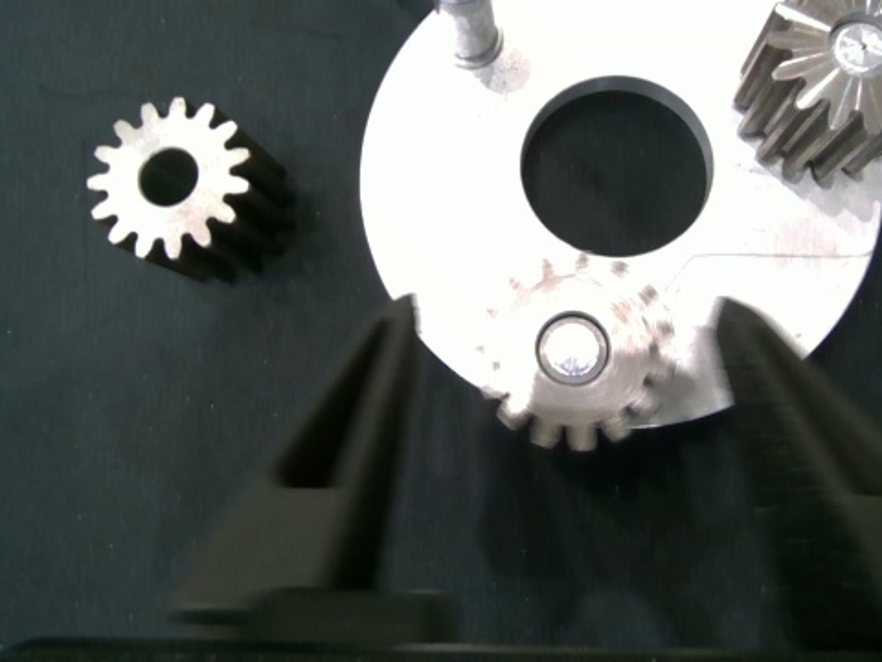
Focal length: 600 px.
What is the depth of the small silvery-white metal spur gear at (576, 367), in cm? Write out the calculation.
Physical size ~ 4.0 cm
Edge pixels: (576, 258), (576, 449)
Size in pixels = 449 - 258 = 191 px
Distance from the camera = focal length * physical size / size in pixels = 600 * 4.0 / 191 = 12.6 cm
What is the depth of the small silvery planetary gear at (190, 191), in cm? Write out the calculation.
Physical size ~ 4.0 cm
Edge pixels: (134, 253), (243, 134)
Size in pixels = sqrt((243 - 134)**2 + (253 - 134)**2) = 161 px
Distance from the camera = focal length * physical size / size in pixels = 600 * 4.0 / 161 = 14.9 cm
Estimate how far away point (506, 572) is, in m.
0.15
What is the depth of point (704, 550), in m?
0.15
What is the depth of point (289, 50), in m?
0.18
